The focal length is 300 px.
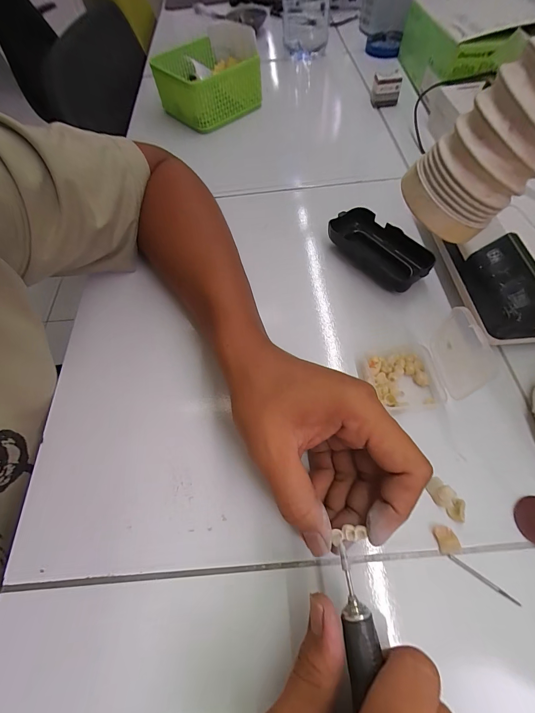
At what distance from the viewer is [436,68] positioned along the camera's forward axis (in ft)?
1.45

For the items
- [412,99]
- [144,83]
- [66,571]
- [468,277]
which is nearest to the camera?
[66,571]

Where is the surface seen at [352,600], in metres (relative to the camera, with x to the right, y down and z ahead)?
(0.045, 0.128, 0.161)

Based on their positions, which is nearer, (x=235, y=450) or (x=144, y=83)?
(x=235, y=450)

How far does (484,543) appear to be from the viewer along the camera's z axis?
20.3 centimetres

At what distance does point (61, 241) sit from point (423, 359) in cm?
31.3

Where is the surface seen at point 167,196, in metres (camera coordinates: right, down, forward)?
(-0.095, -0.152, 0.288)

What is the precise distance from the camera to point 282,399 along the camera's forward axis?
182 millimetres

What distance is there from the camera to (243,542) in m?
0.21

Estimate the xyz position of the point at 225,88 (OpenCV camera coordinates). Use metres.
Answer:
(-0.060, -0.384, 0.435)

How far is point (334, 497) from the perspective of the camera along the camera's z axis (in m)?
0.20

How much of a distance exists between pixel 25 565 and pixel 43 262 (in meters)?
0.23

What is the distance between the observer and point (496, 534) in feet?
0.68

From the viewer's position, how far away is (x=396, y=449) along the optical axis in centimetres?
16.4

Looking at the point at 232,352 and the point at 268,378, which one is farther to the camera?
the point at 232,352

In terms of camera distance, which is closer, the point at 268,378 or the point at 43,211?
the point at 268,378

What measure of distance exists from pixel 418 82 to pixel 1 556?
31.49 inches

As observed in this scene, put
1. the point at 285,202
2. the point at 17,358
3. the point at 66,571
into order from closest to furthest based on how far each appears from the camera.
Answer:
the point at 66,571 < the point at 17,358 < the point at 285,202

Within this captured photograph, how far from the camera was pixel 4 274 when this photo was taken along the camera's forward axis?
0.21m

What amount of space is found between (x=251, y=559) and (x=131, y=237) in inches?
11.76

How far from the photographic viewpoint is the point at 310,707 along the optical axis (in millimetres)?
141

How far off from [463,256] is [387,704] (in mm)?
298

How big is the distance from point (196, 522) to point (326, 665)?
0.367ft
